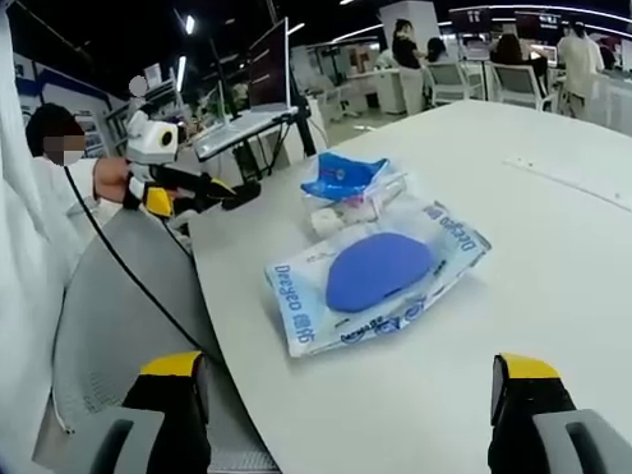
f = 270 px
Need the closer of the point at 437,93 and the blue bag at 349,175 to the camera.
The blue bag at 349,175.
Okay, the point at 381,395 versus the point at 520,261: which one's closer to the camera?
The point at 381,395.
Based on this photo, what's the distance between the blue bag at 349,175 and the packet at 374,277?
About 6.4 inches.
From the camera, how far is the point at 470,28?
About 87.6 inches.
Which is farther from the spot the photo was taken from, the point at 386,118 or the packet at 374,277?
The point at 386,118.
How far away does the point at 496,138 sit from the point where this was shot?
About 20.9 inches.
